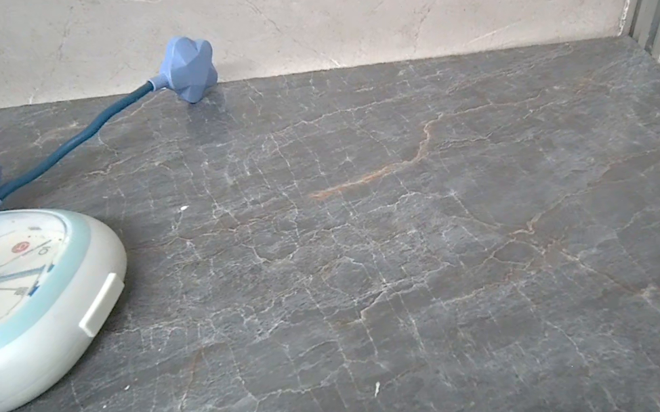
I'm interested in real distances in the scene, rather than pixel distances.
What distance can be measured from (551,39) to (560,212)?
10.01 inches

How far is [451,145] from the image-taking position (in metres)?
0.310

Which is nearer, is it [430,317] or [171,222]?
[430,317]

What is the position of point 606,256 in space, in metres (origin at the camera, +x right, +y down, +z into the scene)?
(0.146, 0.025, 0.217)

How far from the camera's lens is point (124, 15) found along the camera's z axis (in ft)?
1.436

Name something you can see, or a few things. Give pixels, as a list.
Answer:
- cord (76,141)

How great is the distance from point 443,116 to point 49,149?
0.964ft

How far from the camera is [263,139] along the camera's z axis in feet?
1.162

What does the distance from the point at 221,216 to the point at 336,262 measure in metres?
0.085

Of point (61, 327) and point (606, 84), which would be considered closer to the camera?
point (61, 327)

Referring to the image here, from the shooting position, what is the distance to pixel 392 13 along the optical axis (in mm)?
423

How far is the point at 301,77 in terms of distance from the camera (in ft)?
1.368

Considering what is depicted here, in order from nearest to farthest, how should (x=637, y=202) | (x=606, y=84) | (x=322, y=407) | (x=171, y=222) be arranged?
(x=322, y=407) → (x=637, y=202) → (x=171, y=222) → (x=606, y=84)

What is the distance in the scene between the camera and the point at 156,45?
1.481 ft

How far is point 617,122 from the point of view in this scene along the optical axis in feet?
0.970

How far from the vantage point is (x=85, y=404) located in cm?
22.0

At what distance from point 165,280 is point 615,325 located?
23.2 cm

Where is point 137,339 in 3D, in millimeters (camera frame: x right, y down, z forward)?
(-90, 62, 240)
